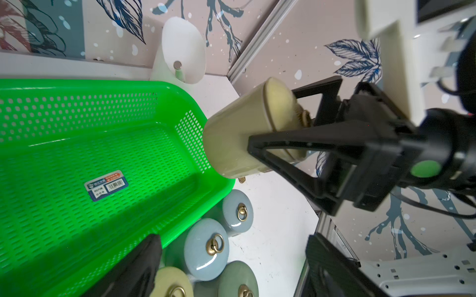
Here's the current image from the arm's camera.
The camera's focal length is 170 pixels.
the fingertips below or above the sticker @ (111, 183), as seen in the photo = Below
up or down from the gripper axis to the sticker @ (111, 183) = Down
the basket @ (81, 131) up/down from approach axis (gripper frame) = Down: 26 mm
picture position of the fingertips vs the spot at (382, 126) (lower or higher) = Lower
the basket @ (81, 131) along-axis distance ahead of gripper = 213 mm
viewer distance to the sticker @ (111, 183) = 297 mm
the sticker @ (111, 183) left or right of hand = Left
